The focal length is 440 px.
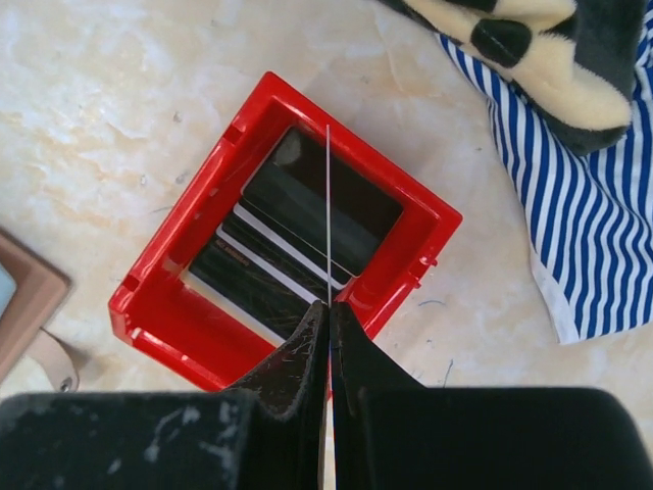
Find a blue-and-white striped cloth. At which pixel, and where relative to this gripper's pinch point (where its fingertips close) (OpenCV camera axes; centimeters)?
(647, 173), offset (19.7, -6.6, 11.4)

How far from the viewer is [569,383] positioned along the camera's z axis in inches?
12.32

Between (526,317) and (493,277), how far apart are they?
39mm

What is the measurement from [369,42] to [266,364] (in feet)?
0.805

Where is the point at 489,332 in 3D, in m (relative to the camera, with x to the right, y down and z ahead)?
(0.115, 0.062, 0.306)

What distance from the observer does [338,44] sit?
0.916 ft

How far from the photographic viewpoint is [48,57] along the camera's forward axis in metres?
0.281

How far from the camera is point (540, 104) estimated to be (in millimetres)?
241

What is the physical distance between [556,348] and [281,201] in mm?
221

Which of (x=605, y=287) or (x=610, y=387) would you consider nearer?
(x=605, y=287)

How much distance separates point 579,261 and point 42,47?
0.366 metres

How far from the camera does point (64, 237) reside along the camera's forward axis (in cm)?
29.7

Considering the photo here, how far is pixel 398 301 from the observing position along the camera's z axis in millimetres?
224

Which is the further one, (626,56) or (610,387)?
(610,387)

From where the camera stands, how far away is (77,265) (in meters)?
0.300

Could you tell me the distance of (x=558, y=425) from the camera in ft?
0.104

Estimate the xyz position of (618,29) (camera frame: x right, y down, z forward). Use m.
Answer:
(0.157, -0.116, 0.229)

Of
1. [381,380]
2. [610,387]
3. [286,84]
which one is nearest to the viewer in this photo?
[381,380]

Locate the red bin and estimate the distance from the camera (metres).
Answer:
[177, 316], 0.273 metres
